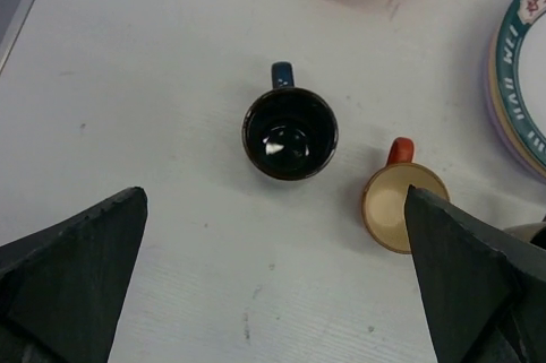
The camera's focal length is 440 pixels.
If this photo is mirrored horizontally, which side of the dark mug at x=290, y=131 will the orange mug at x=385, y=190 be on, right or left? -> Left
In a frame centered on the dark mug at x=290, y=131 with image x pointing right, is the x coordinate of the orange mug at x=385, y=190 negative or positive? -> Positive
